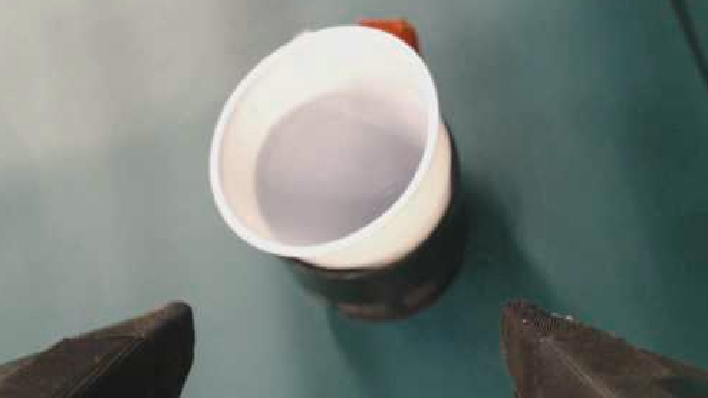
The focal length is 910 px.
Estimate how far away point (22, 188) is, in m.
0.397
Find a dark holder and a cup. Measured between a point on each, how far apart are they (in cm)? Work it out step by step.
Dark holder: at (388, 292), depth: about 31.4 cm
Cup: at (335, 161), depth: about 32.3 cm
Offset in the image plane: about 5.1 cm
Depth offset = 32.3 - 31.4 = 0.9 cm
Distance = sqrt(offset in the image plane^2 + depth offset^2) = sqrt(5.1^2 + 0.9^2) = 5.2 cm
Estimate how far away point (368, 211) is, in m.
0.335
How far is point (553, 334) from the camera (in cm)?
10.4
